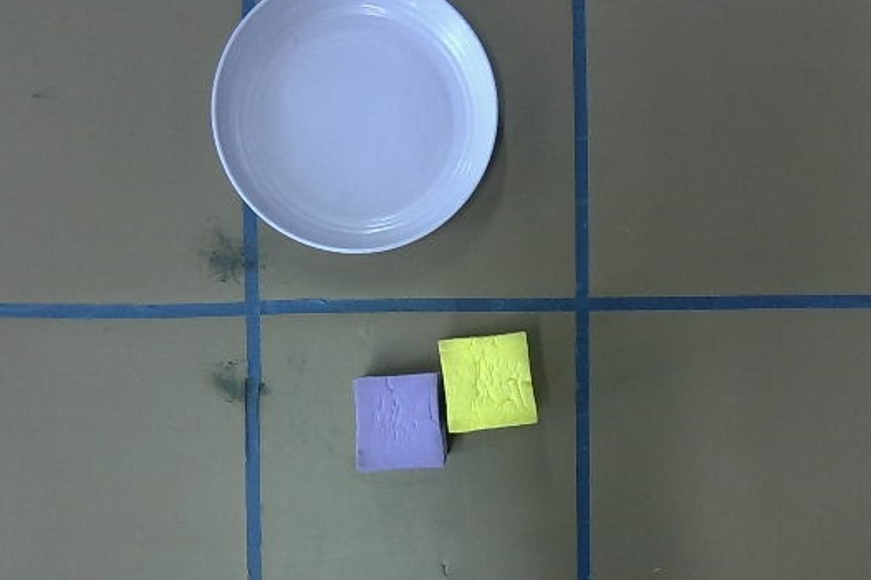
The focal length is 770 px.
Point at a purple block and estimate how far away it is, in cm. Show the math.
Position in the image: (398, 416)
Endpoints: (397, 377), (402, 468)
Size in the image = sqrt((402 - 397)**2 + (468 - 377)**2) = 91 px
Physical size ~ 6.0 cm
Distance from the camera = focal length * physical size / size in the image = 770 * 6.0 / 91 = 50.8 cm
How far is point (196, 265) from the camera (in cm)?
55.5
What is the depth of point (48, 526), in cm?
55.1
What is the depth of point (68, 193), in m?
0.552
